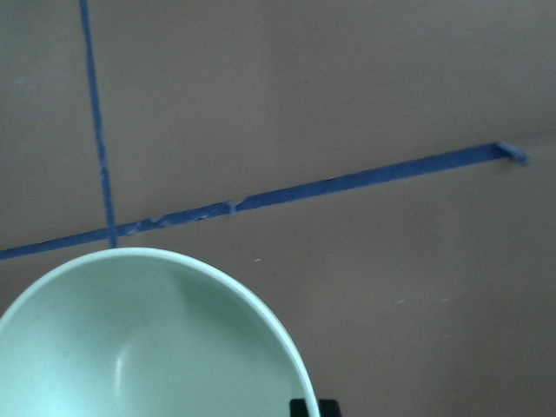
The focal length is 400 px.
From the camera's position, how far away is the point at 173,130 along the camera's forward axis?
32.7cm

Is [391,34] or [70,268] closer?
[70,268]

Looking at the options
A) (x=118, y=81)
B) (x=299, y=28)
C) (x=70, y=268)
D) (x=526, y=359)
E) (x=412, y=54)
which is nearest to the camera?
(x=70, y=268)

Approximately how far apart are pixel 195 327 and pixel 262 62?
0.638 ft

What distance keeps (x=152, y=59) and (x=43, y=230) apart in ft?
0.65

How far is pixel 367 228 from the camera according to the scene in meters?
0.26

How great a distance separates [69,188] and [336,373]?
0.29m

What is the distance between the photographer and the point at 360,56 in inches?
10.35

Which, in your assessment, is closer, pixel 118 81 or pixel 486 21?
pixel 486 21

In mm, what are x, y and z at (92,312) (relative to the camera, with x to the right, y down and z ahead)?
(-86, 49, 186)

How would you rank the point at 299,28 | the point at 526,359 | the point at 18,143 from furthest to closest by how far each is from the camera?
the point at 18,143 → the point at 299,28 → the point at 526,359

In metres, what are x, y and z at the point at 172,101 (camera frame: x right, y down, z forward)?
(-0.087, -0.087, 0.328)

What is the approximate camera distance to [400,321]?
24.8 centimetres

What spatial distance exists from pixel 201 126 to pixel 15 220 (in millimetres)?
243

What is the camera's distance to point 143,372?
192 millimetres

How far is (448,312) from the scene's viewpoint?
236 millimetres

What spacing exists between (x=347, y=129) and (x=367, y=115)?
0.60 inches

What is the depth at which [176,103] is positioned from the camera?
0.33 m

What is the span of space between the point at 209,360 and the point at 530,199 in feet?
0.62

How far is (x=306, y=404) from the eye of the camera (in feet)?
0.53

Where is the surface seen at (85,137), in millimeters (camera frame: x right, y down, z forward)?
(-178, -64, 370)

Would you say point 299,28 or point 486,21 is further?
point 299,28

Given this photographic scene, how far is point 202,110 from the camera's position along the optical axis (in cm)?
31.5
